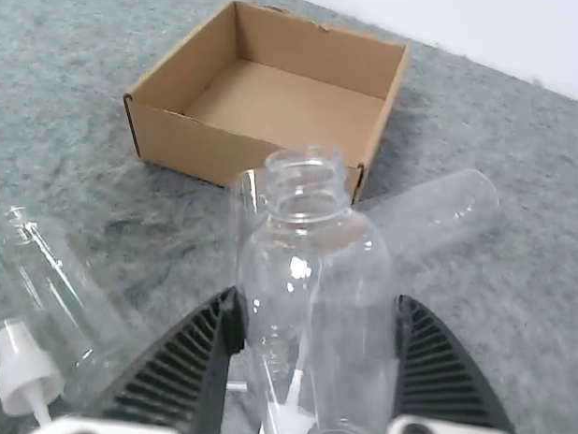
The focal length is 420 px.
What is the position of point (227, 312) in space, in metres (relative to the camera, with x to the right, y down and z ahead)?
(-0.017, 0.026, 0.117)

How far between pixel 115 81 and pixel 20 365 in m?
0.236

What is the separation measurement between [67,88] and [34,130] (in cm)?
5.1

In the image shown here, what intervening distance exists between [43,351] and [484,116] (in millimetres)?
350

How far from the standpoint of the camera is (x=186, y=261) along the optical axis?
242mm

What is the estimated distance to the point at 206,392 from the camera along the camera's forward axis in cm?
9.0

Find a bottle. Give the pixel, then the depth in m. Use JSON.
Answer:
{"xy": [311, 238], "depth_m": 0.116}

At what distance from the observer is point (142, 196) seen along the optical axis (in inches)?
10.56

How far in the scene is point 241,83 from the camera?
35.6 centimetres

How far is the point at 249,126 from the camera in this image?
32.2 centimetres

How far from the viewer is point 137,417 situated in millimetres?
79

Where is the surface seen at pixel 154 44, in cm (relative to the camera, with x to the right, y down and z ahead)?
(-11.9, -15.4, 38.1)

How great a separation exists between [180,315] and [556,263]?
229mm

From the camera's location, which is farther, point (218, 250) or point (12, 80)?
point (12, 80)

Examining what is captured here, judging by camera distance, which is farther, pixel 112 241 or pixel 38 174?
pixel 38 174

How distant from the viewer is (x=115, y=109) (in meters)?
0.319

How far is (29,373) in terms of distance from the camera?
0.178 m

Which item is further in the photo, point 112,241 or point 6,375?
point 112,241
